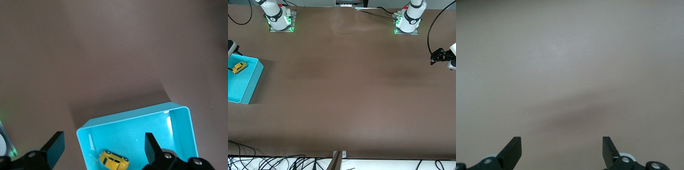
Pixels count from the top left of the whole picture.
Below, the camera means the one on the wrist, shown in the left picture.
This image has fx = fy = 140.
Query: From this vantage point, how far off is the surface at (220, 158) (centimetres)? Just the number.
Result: 47.7
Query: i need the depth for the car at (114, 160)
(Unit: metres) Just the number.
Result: 0.463
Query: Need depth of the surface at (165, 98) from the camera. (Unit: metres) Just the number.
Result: 0.465
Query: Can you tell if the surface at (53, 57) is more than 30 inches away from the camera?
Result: Nope
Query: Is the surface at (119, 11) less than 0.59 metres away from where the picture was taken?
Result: Yep
